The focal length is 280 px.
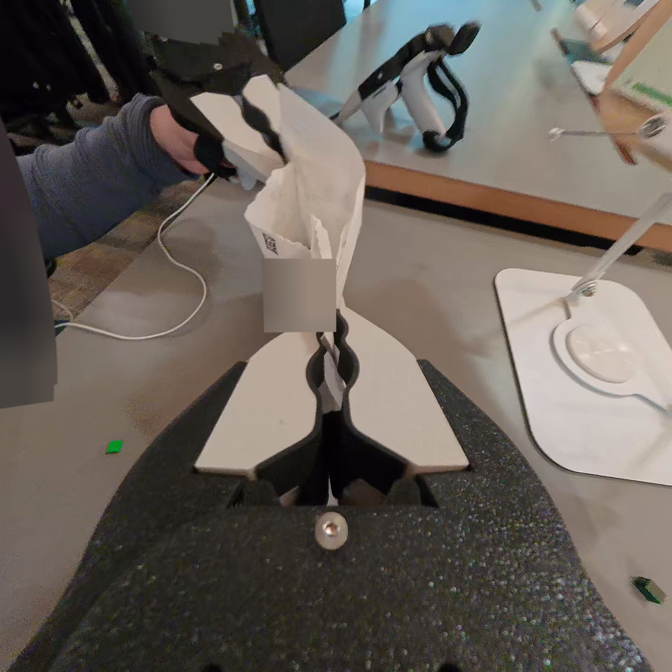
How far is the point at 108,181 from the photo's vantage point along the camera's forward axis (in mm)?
267

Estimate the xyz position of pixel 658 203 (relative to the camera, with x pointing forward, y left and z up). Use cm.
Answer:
(22.1, -25.4, 10.4)

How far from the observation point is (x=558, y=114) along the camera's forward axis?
0.509m

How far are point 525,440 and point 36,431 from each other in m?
0.391

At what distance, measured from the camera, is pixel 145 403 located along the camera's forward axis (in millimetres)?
235

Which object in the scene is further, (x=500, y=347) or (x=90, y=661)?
(x=500, y=347)

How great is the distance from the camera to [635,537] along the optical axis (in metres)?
0.204

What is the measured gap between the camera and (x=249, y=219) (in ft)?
0.499

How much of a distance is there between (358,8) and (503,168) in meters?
4.308

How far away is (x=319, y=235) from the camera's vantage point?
128 millimetres

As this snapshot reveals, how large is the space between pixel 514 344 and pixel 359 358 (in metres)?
0.255

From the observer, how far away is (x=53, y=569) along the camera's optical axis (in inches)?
6.91

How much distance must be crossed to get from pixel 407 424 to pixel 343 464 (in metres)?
0.161

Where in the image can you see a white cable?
(173, 260)

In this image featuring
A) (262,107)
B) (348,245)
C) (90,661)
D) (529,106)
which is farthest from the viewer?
(529,106)

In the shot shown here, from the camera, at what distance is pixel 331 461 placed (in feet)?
0.719

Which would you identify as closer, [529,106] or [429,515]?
[429,515]

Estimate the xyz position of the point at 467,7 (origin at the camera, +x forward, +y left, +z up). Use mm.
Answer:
(1020, -476, 1188)
